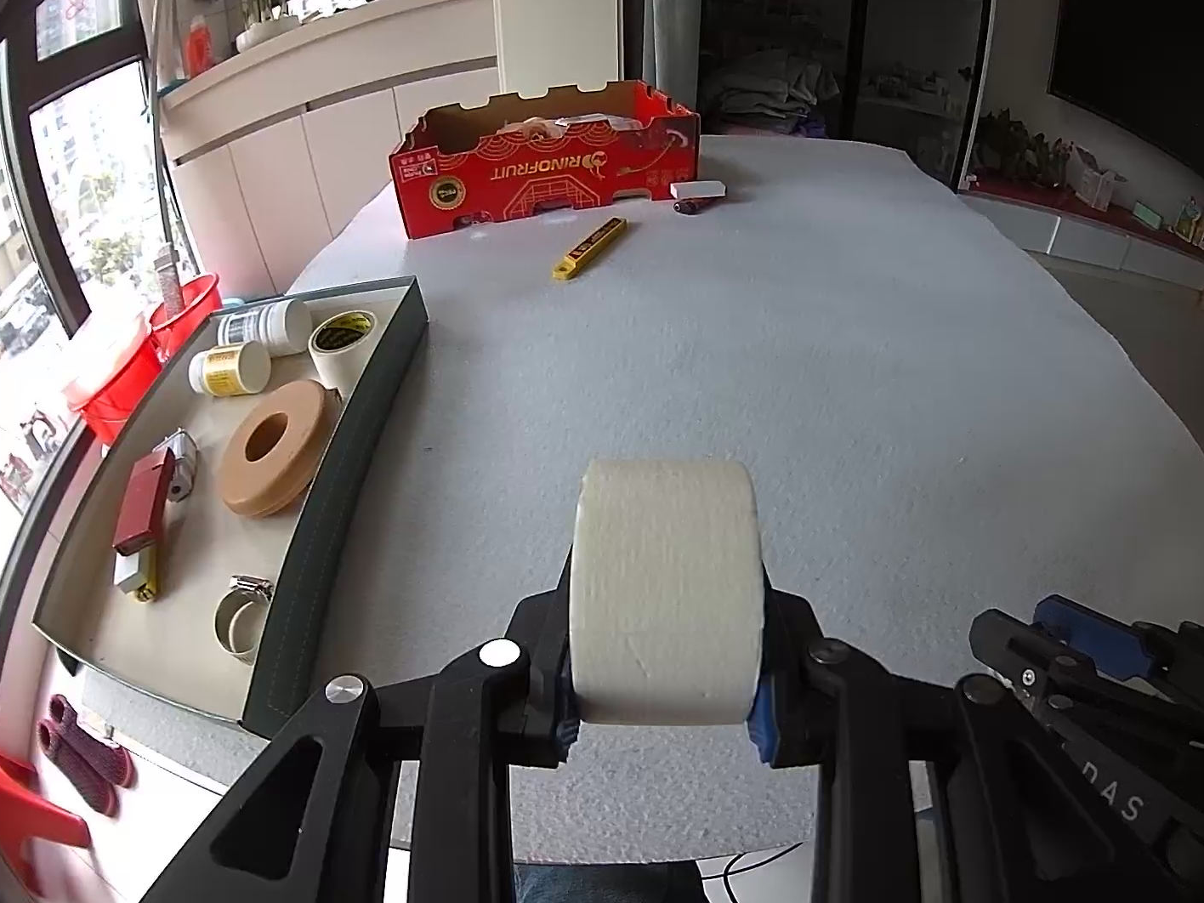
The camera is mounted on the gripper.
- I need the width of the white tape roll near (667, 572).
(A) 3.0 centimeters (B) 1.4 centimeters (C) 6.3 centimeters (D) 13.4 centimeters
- (A)
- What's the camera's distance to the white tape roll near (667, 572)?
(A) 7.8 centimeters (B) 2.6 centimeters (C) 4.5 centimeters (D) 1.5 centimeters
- (A)
